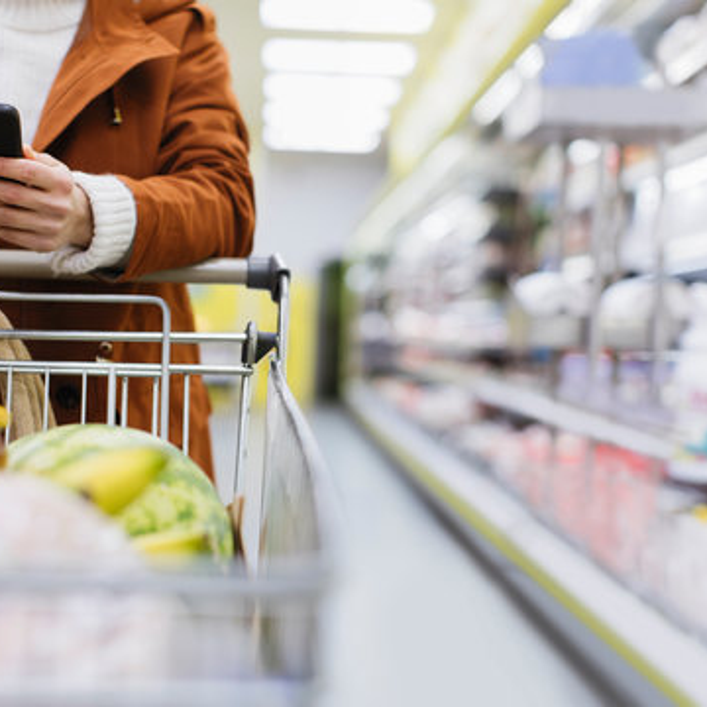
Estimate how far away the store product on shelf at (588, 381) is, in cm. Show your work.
Edge pixels: (601, 353), (601, 411)
Actual size ≈ 24.8 cm
Size in the image = 411 - 353 = 58 px
Focal length ≈ 870 px
Distance = focal length · actual size / size in the image = 870 · 24.8 / 58 = 372.0 cm
